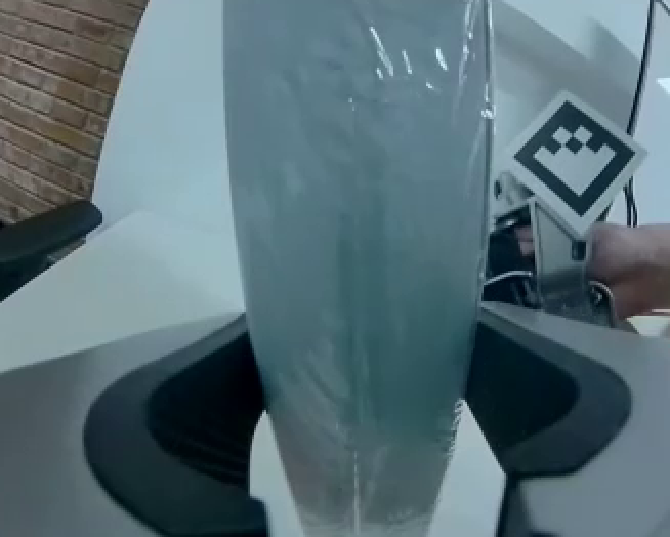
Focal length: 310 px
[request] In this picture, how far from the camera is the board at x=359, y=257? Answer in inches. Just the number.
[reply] 3.2
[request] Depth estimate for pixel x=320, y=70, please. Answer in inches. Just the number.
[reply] 2.4
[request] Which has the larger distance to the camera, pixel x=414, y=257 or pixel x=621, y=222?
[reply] pixel x=621, y=222
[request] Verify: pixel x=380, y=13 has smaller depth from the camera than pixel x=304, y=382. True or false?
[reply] True
